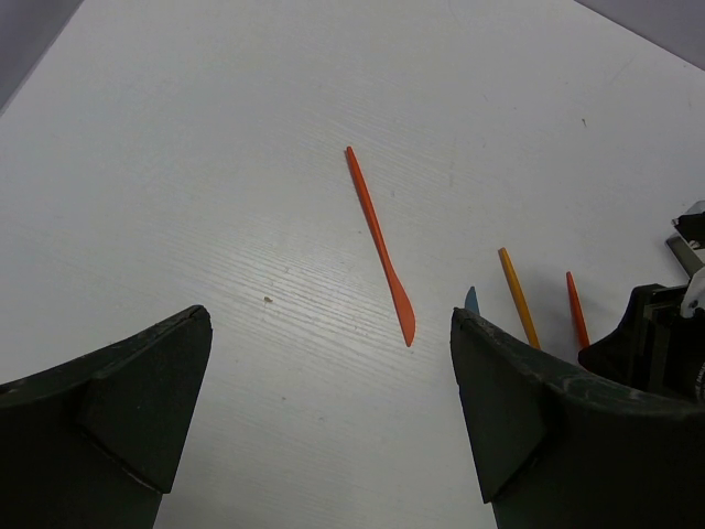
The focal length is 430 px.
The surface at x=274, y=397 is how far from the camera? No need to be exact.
34 cm

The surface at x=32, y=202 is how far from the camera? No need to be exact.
33 cm

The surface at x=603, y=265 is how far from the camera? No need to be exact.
44 cm

